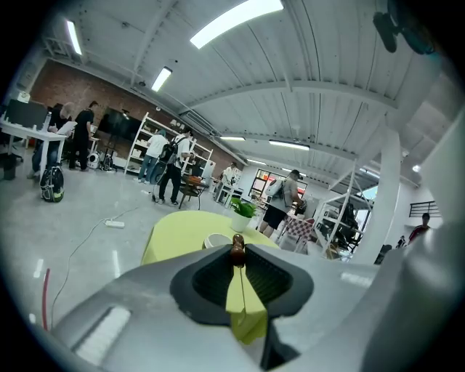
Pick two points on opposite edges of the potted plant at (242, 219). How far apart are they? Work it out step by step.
Physical size ≈ 14.9 cm
Opposite edges: (242, 231), (243, 203)
Apparent size = sqrt((243 - 242)^2 + (231 - 203)^2) = 28 px
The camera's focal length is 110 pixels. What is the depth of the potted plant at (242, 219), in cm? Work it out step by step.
Depth = focal length * physical size / apparent size = 110 * 14.9 / 28 = 58.5 cm
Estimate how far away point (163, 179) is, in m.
1.950
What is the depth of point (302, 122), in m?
1.986
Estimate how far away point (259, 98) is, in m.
1.863
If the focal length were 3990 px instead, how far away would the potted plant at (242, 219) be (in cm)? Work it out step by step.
Depth = focal length * physical size / apparent size = 3990 * 14.9 / 28 = 2123.2 cm
